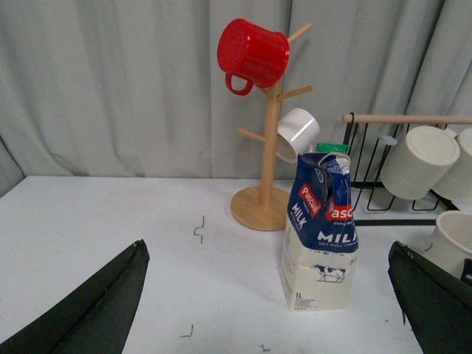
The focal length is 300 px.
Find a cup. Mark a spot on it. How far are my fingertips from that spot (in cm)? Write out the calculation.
Where the fingertips would meet: at (261, 243), depth ~ 10.2 cm
Cup: at (253, 53), depth ~ 34.3 cm
Ahead = object depth - fingertip depth = 34.3 - 10.2 = 24.1 cm
Right of the fingertips ~ 1.1 cm
Down from the fingertips ~ -17.1 cm
Distance = sqrt(ahead**2 + right**2 + down**2) = sqrt(24.1**2 + 1.1**2 + (-17.1)**2) = 29.6 cm
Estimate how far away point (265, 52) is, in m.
0.349
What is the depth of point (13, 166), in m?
0.599
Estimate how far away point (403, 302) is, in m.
0.092
